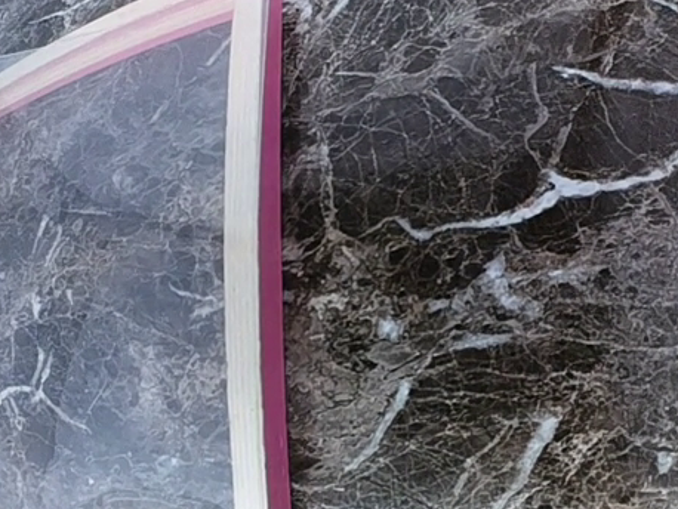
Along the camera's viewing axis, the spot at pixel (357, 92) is 19.7 centimeters out.
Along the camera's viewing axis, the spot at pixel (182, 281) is 21.2 centimeters out.
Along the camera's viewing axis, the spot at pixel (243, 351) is 17.6 centimeters out.
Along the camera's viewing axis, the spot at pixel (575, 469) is 15.0 centimeters out.
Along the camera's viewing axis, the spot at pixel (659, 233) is 15.1 centimeters out.
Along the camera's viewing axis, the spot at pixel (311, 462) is 18.2 centimeters out.
